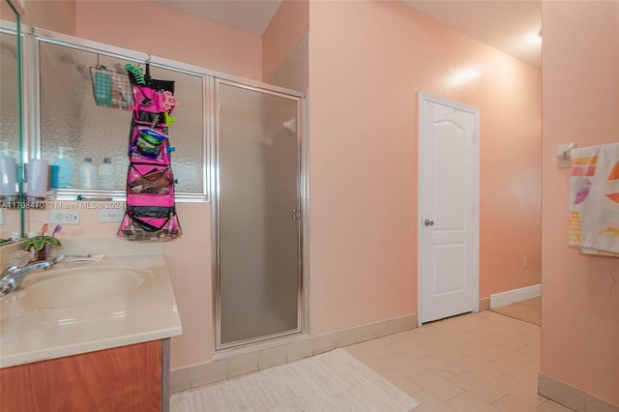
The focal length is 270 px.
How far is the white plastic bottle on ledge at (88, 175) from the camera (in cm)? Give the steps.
Endpoints: (88, 157), (88, 189)
True size: about 17.8 cm
Size in the image = 189 - 157 = 32 px
Depth = focal length * true size / size in the image = 270 * 17.8 / 32 = 150.2 cm
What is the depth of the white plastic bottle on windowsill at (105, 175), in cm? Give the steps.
Endpoints: (105, 157), (106, 189)
True size: about 18.7 cm
Size in the image = sqrt((106 - 105)^2 + (189 - 157)^2) = 32 px
Depth = focal length * true size / size in the image = 270 * 18.7 / 32 = 157.8 cm
